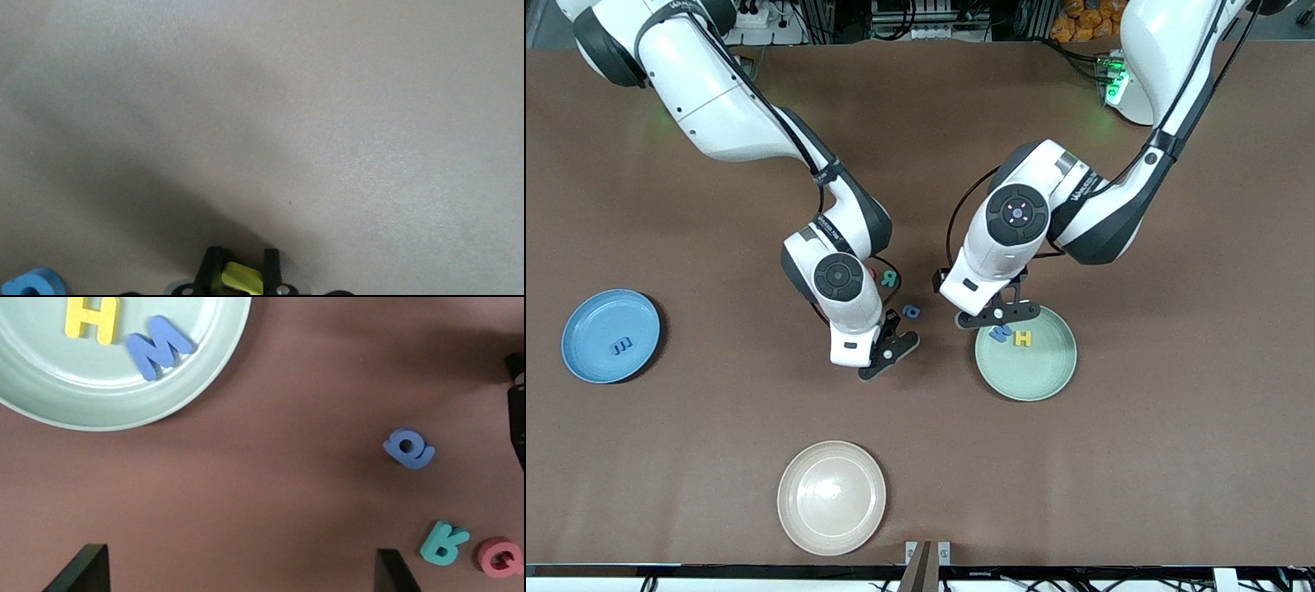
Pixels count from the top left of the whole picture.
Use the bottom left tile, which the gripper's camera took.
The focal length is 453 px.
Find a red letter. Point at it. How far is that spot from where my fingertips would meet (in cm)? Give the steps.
Where the fingertips would meet: pixel (243, 570), depth ≈ 16.4 cm
Red letter: pixel (501, 556), depth ≈ 35.4 cm
Forward = object depth - fingertip depth = 35.4 - 16.4 = 19.0 cm
Right of the fingertips ≈ 19.2 cm
Down from the fingertips ≈ 6.1 cm
Total distance = sqrt(forward^2 + right^2 + down^2) = sqrt(19.0^2 + 19.2^2 + 6.1^2) = 27.7 cm
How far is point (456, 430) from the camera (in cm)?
32.5
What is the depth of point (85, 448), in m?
0.318
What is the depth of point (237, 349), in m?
0.302
